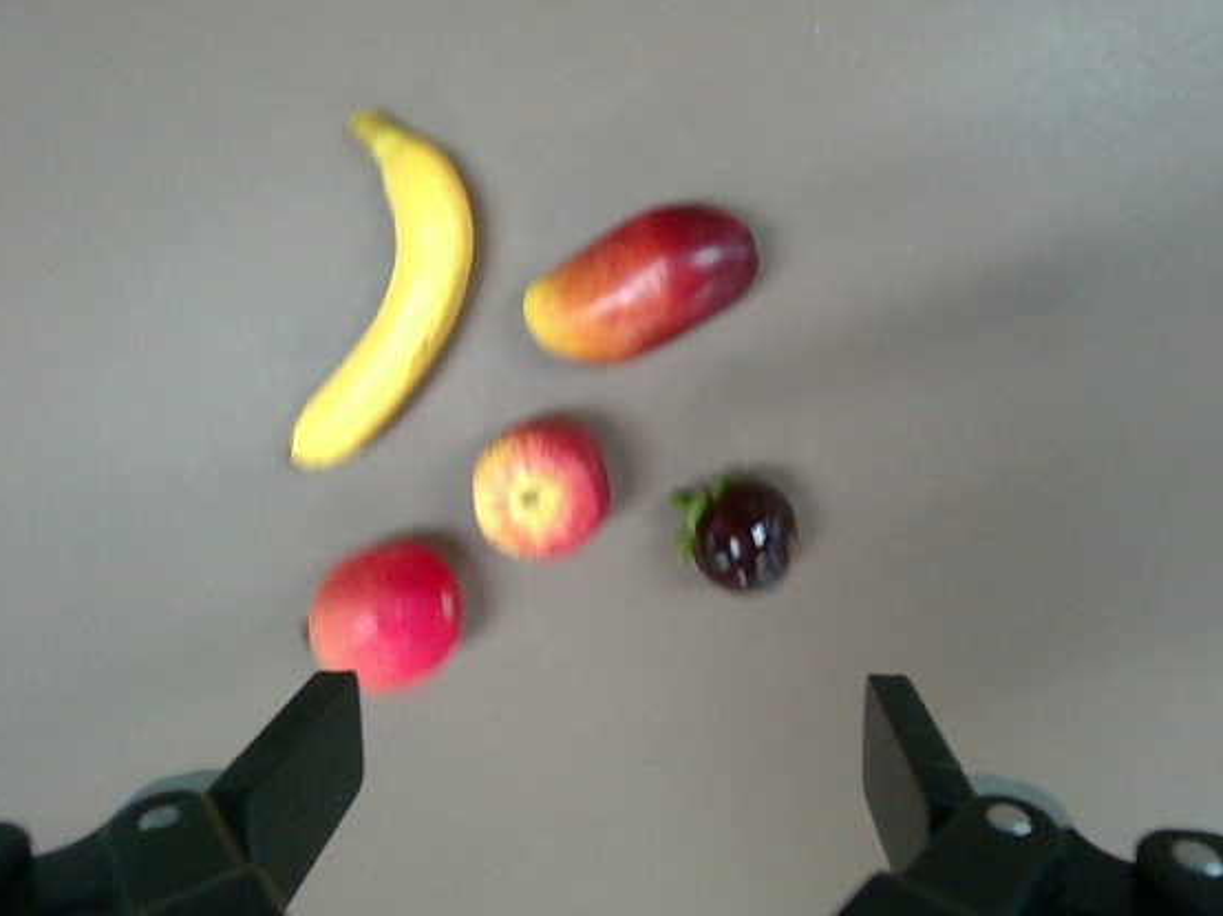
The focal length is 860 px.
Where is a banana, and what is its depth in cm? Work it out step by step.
Position in the image: (383, 369)
Edge pixels: (364, 446), (420, 138)
Apparent span = sqrt((420 - 364)^2 + (446 - 138)^2) = 313 px
Real span ≈ 16.6 cm
Depth = focal length * real span / apparent span = 860 * 16.6 / 313 = 45.6 cm
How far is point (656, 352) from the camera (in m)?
0.475
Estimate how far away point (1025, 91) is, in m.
0.448
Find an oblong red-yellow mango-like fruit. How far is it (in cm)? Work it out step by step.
Position in the image: (676, 263)
Edge pixels: (538, 346), (743, 223)
Apparent span = sqrt((743 - 538)^2 + (346 - 223)^2) = 239 px
Real span ≈ 12.0 cm
Depth = focal length * real span / apparent span = 860 * 12.0 / 239 = 43.2 cm
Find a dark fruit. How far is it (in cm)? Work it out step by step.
Position in the image: (740, 524)
Edge pixels: (681, 542), (796, 523)
Apparent span = sqrt((796 - 681)^2 + (542 - 523)^2) = 117 px
Real span ≈ 6.3 cm
Depth = focal length * real span / apparent span = 860 * 6.3 / 117 = 46.3 cm
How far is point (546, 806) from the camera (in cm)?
52.5
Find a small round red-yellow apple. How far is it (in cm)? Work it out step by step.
Position in the image: (539, 480)
Edge pixels: (540, 418), (540, 559)
Apparent span = 559 - 418 = 141 px
Real span ≈ 7.1 cm
Depth = focal length * real span / apparent span = 860 * 7.1 / 141 = 43.3 cm
